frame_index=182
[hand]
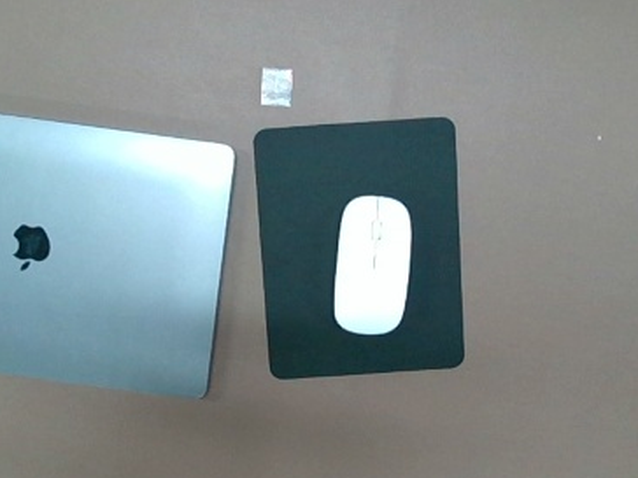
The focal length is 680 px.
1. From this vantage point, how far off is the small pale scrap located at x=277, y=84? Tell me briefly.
About 21.6 in.
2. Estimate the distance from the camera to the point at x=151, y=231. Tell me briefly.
21.4 in from the camera.
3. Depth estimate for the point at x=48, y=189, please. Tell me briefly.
About 21.2 in.
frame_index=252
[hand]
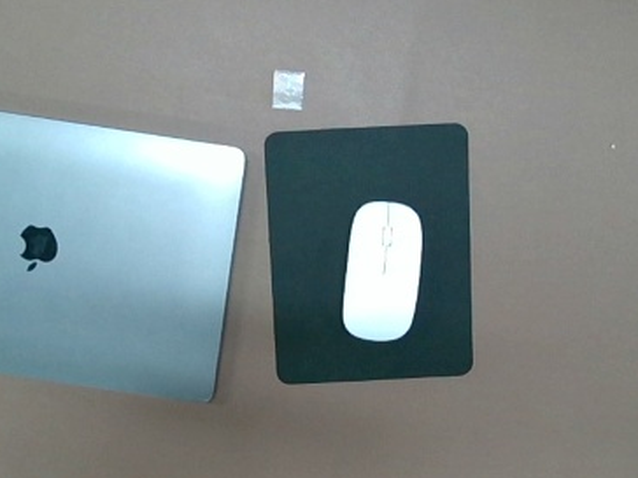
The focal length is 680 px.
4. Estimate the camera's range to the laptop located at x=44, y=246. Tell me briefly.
The laptop located at x=44, y=246 sits about 21.1 in away.
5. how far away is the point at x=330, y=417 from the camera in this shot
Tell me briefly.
Around 22.4 in.
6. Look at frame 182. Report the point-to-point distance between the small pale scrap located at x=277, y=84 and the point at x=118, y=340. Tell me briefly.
About 9.7 in.
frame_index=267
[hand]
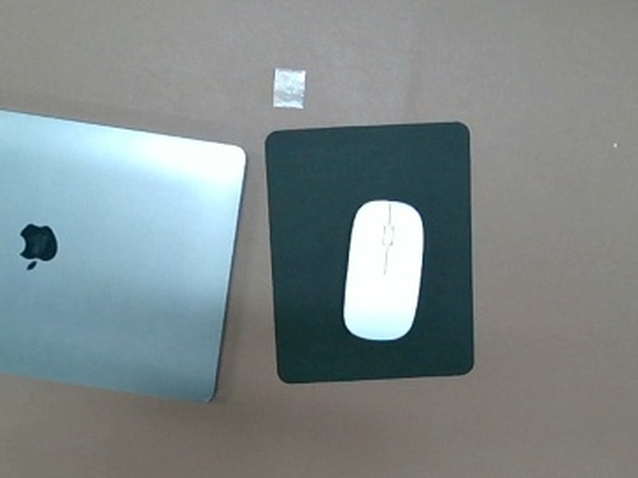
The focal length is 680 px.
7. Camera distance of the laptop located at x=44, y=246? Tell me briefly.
The camera is 21.0 in from the laptop located at x=44, y=246.
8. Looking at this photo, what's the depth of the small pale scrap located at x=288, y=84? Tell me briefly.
Maybe 21.3 in.
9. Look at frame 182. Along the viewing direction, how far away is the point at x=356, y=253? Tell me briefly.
The depth is 22.0 in.
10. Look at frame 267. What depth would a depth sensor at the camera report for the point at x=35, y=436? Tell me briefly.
The depth is 22.0 in.
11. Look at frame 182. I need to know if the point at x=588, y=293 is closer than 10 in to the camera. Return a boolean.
False
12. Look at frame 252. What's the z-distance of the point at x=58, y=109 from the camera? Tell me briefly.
21.2 in from the camera.
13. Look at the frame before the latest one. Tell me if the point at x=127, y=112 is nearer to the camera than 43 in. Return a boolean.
True
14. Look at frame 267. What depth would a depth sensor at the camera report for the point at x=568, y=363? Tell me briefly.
It's 22.4 in away.
